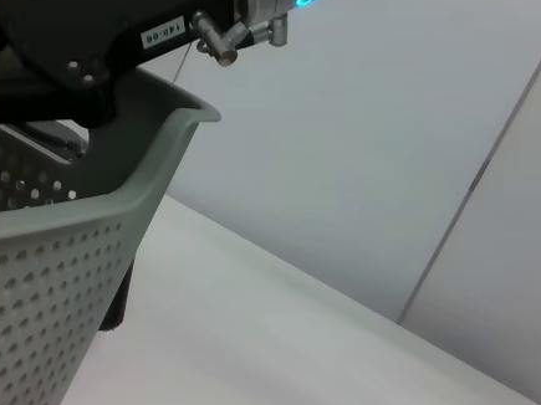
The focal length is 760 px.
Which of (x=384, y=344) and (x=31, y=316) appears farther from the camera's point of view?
(x=384, y=344)

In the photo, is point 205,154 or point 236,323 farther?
point 205,154

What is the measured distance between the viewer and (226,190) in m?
0.961

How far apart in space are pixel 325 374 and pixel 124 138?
33.5cm

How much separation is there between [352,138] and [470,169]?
5.58 inches

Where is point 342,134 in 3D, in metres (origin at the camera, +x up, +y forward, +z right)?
(0.082, 0.918, 0.087)

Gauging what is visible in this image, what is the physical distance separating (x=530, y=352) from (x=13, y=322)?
0.752 m

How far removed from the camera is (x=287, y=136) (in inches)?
36.79

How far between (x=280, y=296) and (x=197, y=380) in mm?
258

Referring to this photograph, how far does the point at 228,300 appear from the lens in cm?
69.3

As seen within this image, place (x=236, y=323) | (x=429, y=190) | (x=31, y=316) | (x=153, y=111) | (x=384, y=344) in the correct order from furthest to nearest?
1. (x=429, y=190)
2. (x=384, y=344)
3. (x=236, y=323)
4. (x=153, y=111)
5. (x=31, y=316)

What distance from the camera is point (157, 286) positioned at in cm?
64.4

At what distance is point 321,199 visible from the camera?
931mm

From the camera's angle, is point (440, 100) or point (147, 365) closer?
point (147, 365)

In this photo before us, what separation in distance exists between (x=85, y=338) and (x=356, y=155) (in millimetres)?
618

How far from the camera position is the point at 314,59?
0.918 meters

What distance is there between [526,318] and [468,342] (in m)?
0.072

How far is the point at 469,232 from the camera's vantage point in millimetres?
891

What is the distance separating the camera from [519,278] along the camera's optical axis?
2.892 ft

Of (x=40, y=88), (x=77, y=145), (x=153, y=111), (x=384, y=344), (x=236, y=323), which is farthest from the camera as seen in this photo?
(x=384, y=344)

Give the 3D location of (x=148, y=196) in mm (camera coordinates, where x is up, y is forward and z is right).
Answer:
(2, 298, -48)

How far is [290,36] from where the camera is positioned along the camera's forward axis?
922 millimetres

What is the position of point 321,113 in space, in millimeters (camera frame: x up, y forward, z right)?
(108, 921, 62)
